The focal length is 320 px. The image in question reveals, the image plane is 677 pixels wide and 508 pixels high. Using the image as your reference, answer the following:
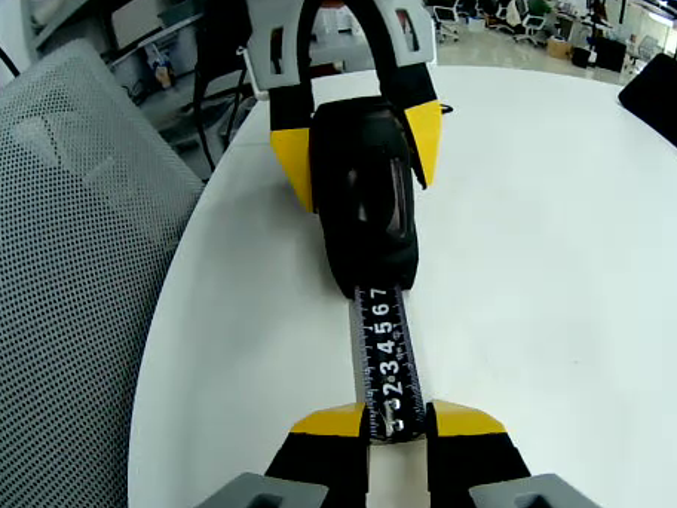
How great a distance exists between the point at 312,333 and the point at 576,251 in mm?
168

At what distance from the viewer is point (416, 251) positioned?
5.81 inches

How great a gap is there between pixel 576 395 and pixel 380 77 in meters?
0.188

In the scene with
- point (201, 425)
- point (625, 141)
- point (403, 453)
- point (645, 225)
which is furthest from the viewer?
point (625, 141)

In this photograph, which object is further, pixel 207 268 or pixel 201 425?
pixel 207 268

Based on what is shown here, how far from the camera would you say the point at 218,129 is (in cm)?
119.2

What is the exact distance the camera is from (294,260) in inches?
7.58

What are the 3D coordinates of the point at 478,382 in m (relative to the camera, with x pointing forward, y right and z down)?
(0.124, 0.062, 0.059)

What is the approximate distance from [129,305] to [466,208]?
0.817 ft

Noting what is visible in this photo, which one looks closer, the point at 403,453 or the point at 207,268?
the point at 403,453

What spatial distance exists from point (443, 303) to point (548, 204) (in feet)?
0.394

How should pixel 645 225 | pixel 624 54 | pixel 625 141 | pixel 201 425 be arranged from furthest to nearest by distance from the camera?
pixel 624 54 > pixel 625 141 > pixel 645 225 > pixel 201 425

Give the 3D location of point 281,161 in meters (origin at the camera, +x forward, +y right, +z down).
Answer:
(0.157, -0.030, -0.047)

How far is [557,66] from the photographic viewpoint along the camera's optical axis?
258.7 centimetres

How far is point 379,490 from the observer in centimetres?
10.1

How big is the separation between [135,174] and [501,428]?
0.283m

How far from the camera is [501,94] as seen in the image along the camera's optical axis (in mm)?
330

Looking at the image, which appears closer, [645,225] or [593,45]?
[645,225]

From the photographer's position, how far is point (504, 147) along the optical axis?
243 mm

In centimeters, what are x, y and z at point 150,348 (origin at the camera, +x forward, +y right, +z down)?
(16.7, -12.1, 5.7)

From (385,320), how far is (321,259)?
64mm

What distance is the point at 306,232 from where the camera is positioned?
20.8 centimetres

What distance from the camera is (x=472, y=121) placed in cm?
28.2
